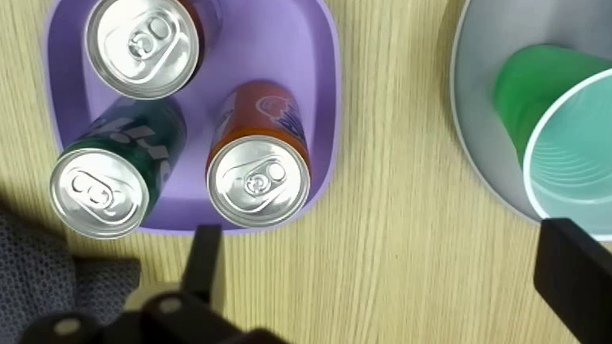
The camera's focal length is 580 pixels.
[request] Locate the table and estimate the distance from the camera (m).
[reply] (377,296), 0.45m
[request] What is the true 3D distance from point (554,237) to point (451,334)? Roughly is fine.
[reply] 0.34m
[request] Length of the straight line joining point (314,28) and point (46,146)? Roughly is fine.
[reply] 0.20m
